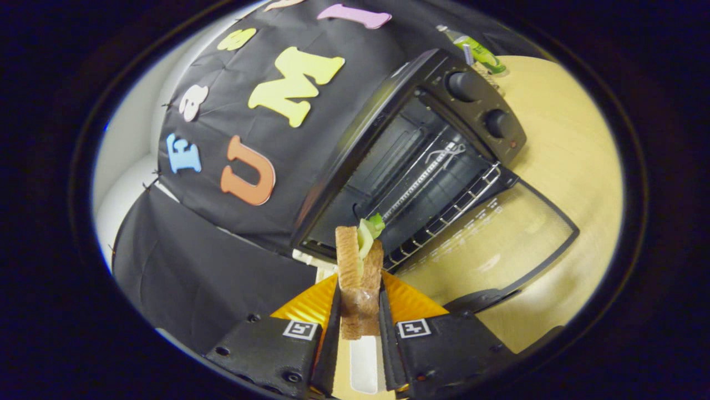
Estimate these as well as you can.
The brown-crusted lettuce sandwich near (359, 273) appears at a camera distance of 11 cm.
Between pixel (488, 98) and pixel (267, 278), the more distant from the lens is pixel (267, 278).
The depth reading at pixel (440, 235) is 24 cm.
